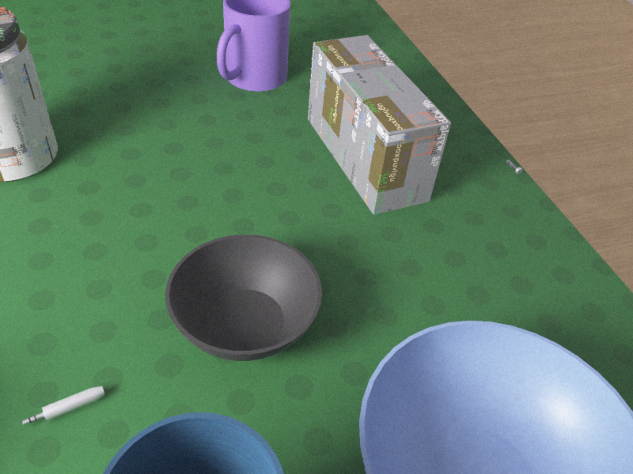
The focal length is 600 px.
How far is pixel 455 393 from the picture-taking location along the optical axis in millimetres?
435

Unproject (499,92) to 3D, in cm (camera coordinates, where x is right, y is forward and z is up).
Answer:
(71.6, 234.9, 56.5)

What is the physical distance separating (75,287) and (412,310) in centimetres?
28.0

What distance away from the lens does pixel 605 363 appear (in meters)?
0.479

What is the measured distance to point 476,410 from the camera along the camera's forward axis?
434 millimetres

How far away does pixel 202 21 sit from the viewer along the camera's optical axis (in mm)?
841

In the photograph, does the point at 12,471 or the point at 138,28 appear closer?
the point at 12,471

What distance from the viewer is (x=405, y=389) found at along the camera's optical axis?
0.420 metres

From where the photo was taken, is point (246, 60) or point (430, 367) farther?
point (246, 60)

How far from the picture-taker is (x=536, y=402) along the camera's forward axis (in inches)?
16.81

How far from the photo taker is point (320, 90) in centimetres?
63.3

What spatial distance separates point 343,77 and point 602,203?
1604mm

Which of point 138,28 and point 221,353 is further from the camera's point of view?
point 138,28

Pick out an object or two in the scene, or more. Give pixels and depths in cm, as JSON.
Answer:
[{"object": "plug", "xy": [68, 404], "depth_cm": 41.1}, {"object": "bowl", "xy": [243, 296], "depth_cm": 49.5}]

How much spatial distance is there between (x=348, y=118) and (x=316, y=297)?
0.209 metres

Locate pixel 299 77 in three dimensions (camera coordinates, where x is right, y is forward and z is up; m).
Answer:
(-0.021, 0.753, 0.200)

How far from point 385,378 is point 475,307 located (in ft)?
0.468

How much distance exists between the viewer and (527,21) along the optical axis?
9.273ft
